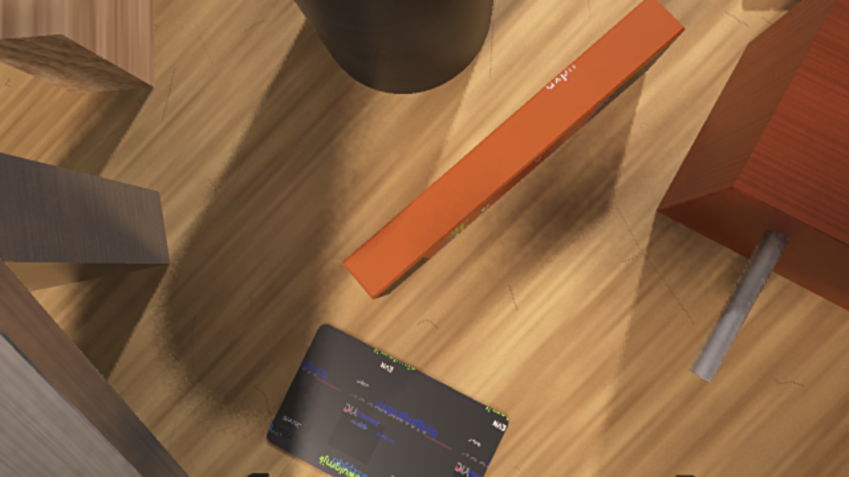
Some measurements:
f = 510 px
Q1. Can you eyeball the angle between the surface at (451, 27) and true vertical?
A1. 1 deg.

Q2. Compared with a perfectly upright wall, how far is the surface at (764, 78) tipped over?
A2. 0 deg.

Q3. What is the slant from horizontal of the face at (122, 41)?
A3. 90 deg.

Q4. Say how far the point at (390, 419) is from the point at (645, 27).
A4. 17 centimeters.

